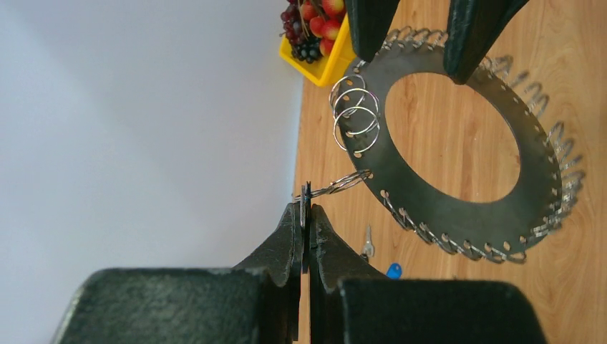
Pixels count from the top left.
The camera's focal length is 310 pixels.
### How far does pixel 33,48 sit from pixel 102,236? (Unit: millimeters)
roughly 347 mm

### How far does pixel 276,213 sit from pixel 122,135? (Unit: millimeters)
roughly 369 mm

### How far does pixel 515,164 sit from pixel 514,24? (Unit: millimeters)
roughly 165 mm

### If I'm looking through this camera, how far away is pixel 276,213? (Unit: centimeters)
roughly 76.4 cm

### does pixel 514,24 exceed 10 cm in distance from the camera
yes

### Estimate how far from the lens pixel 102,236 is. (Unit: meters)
roughly 0.580 m

